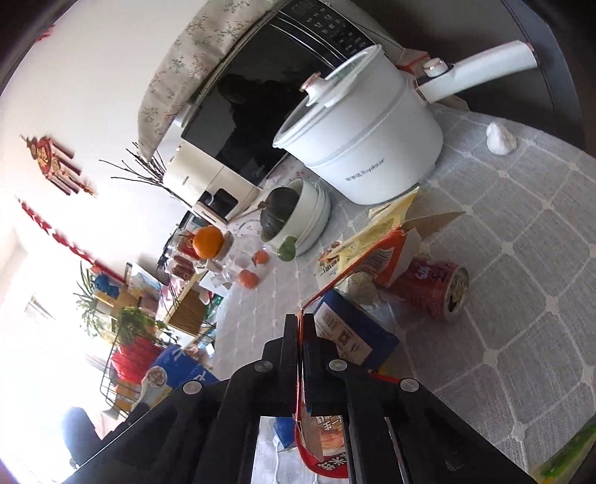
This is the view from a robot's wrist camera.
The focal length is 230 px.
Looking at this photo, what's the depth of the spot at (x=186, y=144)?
Around 55.0 cm.

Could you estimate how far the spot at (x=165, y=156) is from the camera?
Roughly 75.1 cm.

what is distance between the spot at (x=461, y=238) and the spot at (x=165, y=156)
Around 99.4 cm.

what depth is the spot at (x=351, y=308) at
Somewhere near 20.0 cm.

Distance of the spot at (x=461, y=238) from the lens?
Estimated at 20.0 cm.

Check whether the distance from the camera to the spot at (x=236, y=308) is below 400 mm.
no

